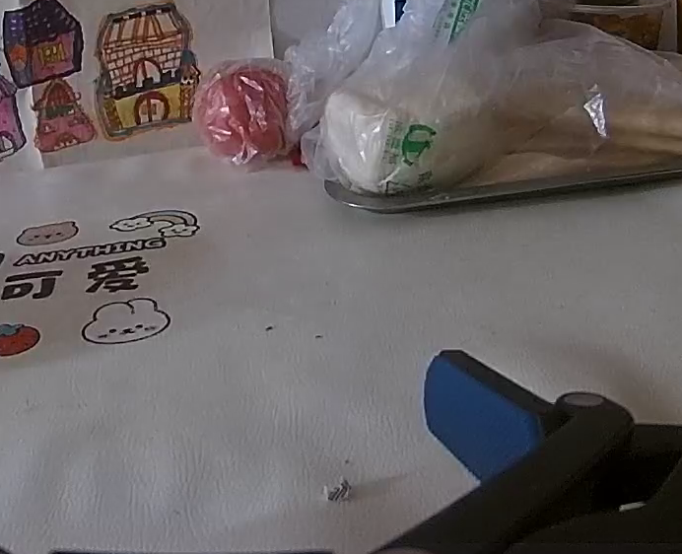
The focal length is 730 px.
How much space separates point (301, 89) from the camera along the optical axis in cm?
47.7

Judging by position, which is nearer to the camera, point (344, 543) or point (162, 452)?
point (344, 543)

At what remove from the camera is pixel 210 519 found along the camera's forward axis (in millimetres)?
213

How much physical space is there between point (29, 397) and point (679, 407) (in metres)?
0.25

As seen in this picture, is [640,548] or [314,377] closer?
[640,548]

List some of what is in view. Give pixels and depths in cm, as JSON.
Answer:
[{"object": "white tablecloth", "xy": [380, 333], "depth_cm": 30.6}]

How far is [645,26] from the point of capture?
1.622ft

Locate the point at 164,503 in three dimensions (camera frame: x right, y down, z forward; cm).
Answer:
(-5.3, 7.3, 22.0)

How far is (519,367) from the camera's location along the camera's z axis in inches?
10.80

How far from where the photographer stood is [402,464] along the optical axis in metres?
0.23

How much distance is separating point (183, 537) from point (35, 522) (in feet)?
0.16

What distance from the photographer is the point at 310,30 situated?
0.54 m

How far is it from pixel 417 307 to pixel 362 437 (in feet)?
0.30

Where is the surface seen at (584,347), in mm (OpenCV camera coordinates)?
(98, 30, 281)

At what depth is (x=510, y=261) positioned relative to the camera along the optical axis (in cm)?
35.2

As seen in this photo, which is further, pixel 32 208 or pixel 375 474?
pixel 32 208

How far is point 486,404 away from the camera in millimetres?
109

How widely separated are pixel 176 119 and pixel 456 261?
282 millimetres
